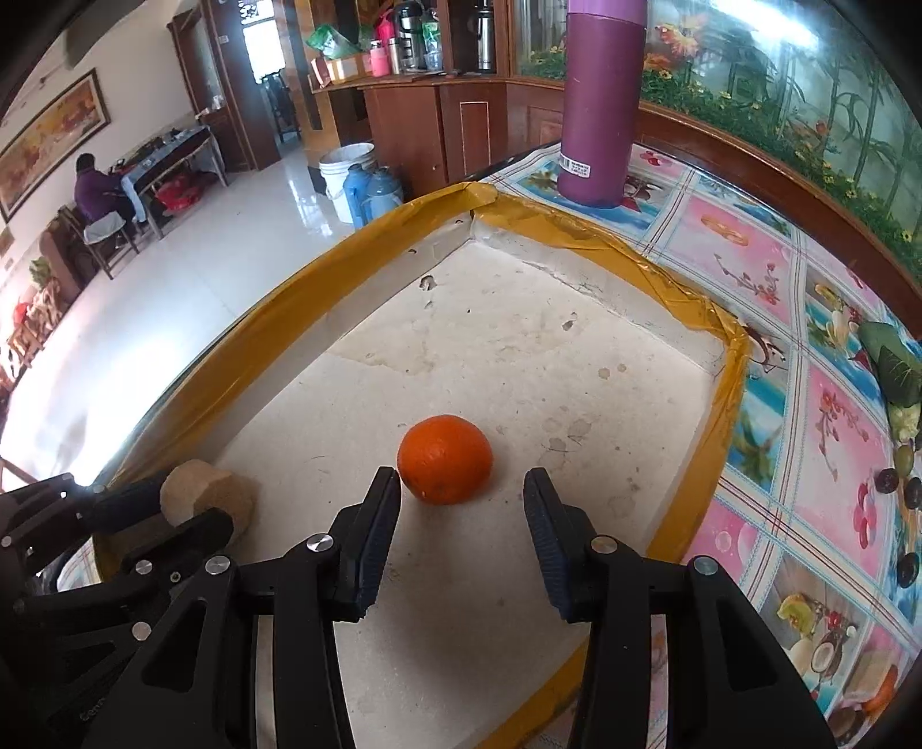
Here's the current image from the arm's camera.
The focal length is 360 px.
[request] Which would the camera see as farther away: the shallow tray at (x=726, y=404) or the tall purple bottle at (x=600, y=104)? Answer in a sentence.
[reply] The tall purple bottle is deeper.
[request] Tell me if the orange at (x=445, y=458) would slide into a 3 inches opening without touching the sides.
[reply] Yes.
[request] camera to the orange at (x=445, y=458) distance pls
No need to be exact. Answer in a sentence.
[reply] I'd say 5 inches.
